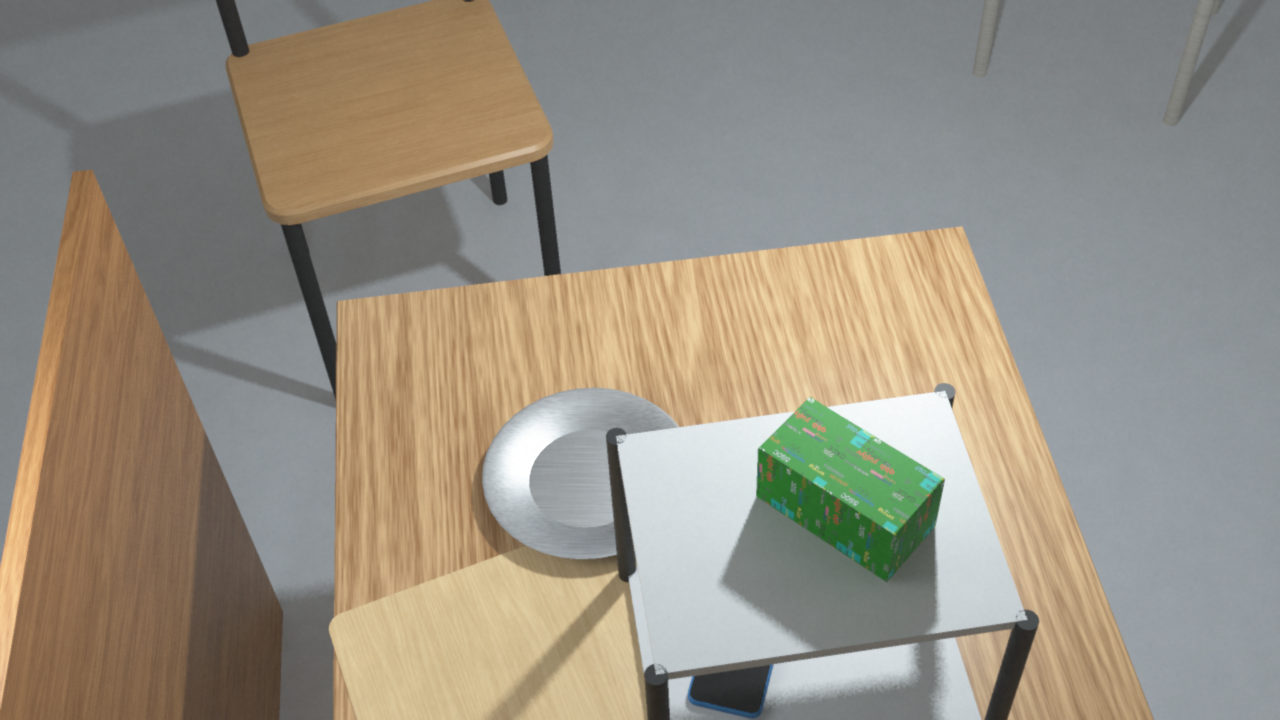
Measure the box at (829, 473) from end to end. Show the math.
Physical size ≈ 14.6 cm
Endpoints: (771, 435), (925, 536)
Apparent size = √((925 - 771)² + (536 - 435)²) = 184 px
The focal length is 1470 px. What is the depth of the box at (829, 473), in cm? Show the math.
Distance = focal length · physical size / apparent size = 1470 · 14.6 / 184 = 116.6 cm
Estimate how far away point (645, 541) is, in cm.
120.9
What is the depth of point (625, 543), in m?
1.393
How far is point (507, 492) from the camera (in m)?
1.507
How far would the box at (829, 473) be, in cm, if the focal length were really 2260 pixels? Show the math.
Distance = focal length · physical size / apparent size = 2260 · 14.6 / 184 = 179.3 cm
